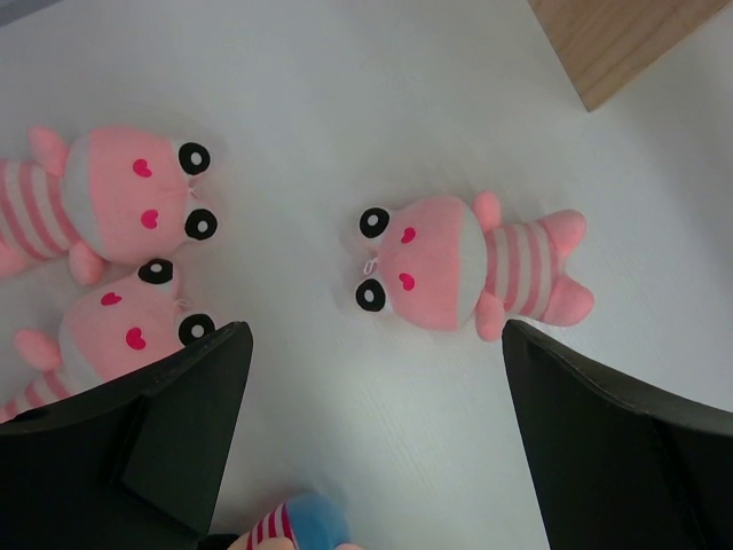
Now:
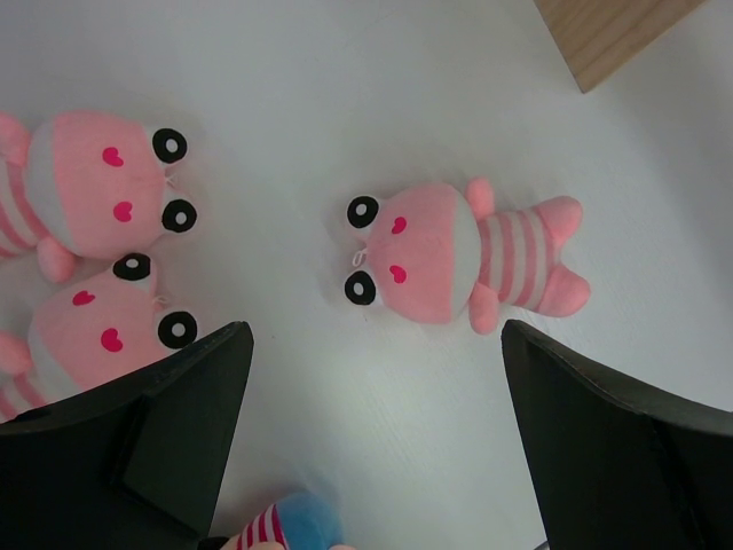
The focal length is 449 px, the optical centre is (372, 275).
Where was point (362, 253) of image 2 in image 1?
[373, 262]
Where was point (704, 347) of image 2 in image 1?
[711, 360]
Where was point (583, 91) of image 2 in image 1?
[589, 109]
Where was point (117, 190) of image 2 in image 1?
[145, 199]
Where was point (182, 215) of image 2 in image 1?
[204, 224]
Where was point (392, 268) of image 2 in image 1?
[401, 276]
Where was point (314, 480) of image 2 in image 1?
[323, 482]
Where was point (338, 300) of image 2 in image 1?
[349, 307]
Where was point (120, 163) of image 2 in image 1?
[149, 174]
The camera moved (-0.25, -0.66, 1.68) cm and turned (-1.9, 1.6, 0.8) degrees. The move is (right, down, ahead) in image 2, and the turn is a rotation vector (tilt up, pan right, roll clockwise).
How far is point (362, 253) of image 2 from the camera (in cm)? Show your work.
Match in image 1: (373, 262)
Lens distortion: small
Corrected for the turn = (373, 262) rotated by (1.9, -1.6, -0.8) degrees = (360, 247)
Parallax in y = 247 − 253 = -6 px, too small to triangulate
Depth by eye ≈ 38.4 cm
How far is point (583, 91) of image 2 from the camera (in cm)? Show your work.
Match in image 1: (589, 109)
Lens distortion: small
Corrected for the turn = (589, 109) rotated by (1.9, -1.6, -0.8) degrees = (574, 91)
Parallax in x = 574 − 583 = -9 px, too small to triangulate
Depth by eye ≈ 44.9 cm
